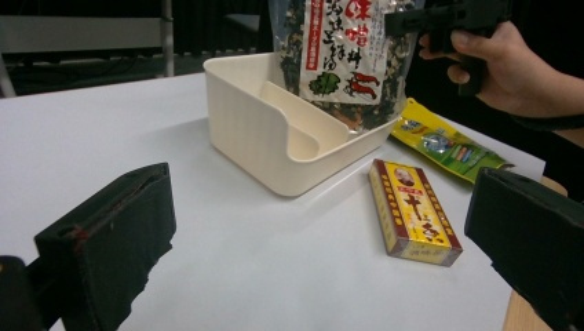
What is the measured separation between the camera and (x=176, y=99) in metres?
0.41

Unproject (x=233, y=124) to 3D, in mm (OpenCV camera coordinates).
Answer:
(-56, -39, 285)

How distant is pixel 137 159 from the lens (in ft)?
0.97

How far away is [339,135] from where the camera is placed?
31.6cm

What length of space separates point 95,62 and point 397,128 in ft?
6.99

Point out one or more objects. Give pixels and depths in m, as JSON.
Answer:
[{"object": "bag", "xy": [345, 62], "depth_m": 0.343}, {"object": "tray wall", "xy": [255, 130], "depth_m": 0.265}]

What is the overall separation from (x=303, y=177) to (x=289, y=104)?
0.11 metres

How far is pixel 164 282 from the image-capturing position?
198 millimetres

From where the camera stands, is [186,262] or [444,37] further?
[444,37]

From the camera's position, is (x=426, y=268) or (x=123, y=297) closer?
(x=123, y=297)

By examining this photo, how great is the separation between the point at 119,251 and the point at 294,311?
0.16 m

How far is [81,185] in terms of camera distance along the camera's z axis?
25.2cm

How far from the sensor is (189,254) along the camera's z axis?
0.22 metres

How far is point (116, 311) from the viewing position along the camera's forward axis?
6.2 centimetres

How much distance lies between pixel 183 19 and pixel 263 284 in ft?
7.91

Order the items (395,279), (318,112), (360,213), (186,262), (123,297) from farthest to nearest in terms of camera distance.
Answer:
1. (318,112)
2. (360,213)
3. (395,279)
4. (186,262)
5. (123,297)

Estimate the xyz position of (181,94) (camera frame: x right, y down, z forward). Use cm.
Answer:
(-15.9, -10.2, 42.7)

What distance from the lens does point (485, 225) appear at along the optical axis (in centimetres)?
7.6
